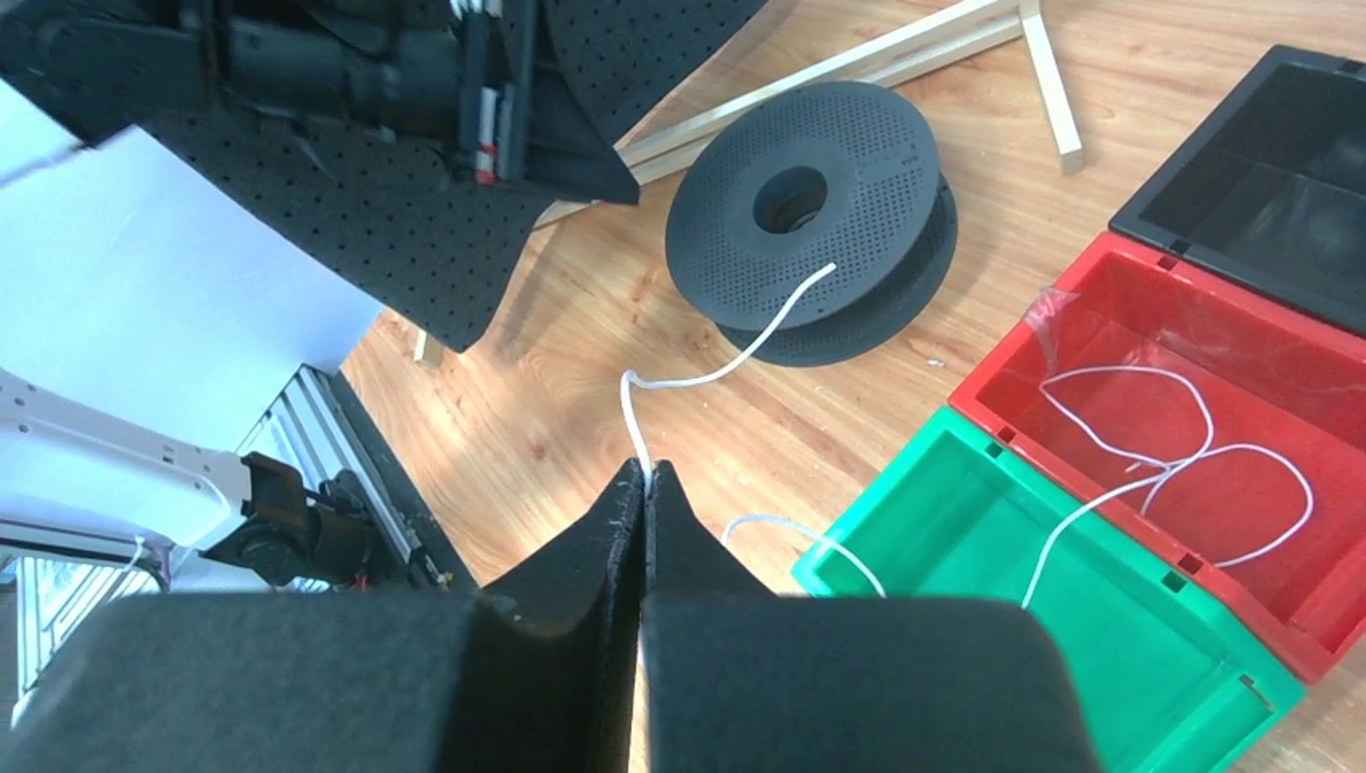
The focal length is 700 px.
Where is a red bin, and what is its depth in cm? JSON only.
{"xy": [1273, 379], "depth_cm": 33.2}
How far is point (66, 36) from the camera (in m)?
0.284
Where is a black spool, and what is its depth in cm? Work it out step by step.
Pixel: (806, 226)
Edge pixels: (715, 326), (924, 117)
Apparent span = √((924 − 715)² + (326 − 117)²) = 296 px
Physical span ≈ 19.2 cm
Depth = focal length × physical span ÷ apparent span = 700 × 19.2 ÷ 296 = 45.4 cm
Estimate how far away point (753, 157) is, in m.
0.513
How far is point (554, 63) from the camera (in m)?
0.358
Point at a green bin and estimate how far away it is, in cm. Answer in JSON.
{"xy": [973, 540], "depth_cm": 39.8}
